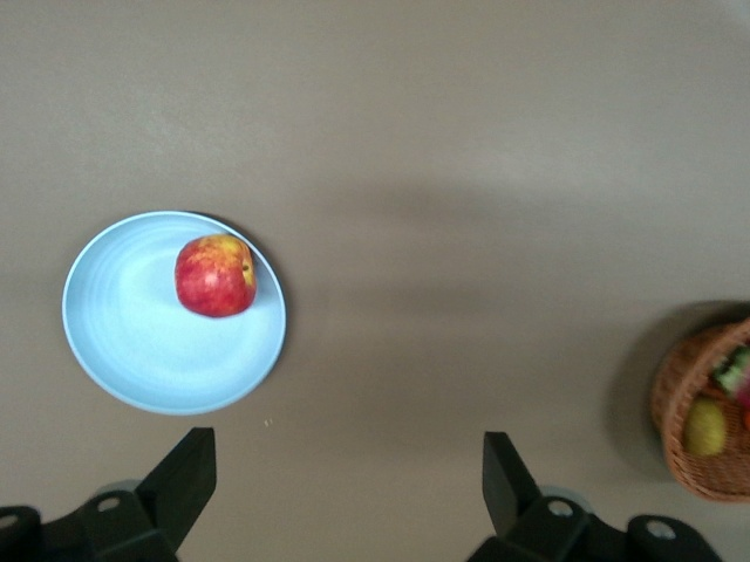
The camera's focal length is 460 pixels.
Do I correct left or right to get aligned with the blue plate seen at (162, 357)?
Should be left.

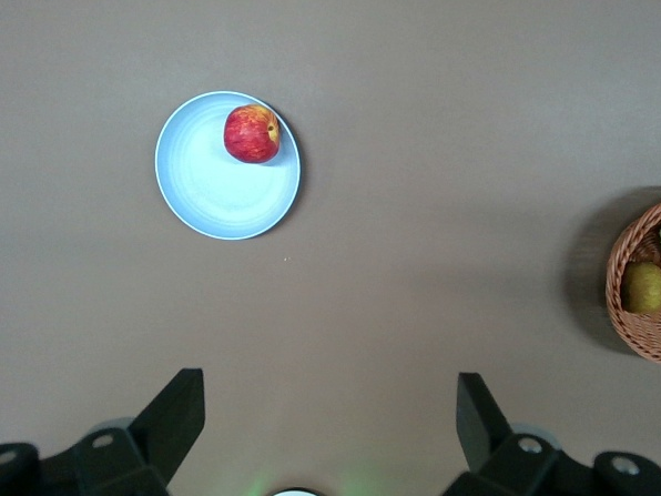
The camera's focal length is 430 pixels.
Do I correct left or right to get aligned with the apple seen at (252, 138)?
Should be left.

